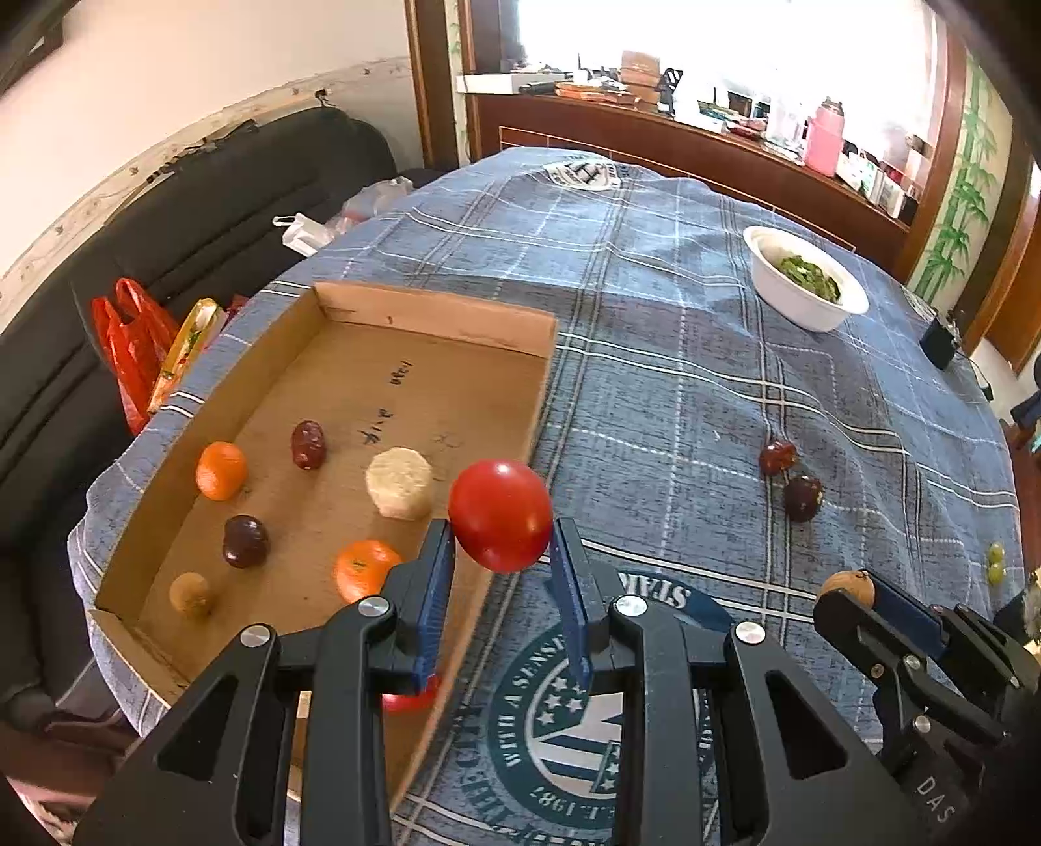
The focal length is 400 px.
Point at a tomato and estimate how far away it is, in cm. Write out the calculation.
Position in the image: (500, 509)
Edge pixels: (480, 460), (523, 568)
Size in the image = sqrt((523 - 480)**2 + (568 - 460)**2) = 116 px
Physical size ~ 3.4 cm
Depth = focal length * physical size / size in the image = 400 * 3.4 / 116 = 11.7 cm
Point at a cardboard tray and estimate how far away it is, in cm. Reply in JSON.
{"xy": [457, 371], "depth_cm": 27.3}
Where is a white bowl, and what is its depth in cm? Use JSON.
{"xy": [811, 312], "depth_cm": 27.6}
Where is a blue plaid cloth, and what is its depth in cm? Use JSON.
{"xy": [674, 377], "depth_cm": 26.8}
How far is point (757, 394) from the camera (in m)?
0.25
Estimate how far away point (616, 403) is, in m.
0.26
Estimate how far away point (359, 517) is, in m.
0.21
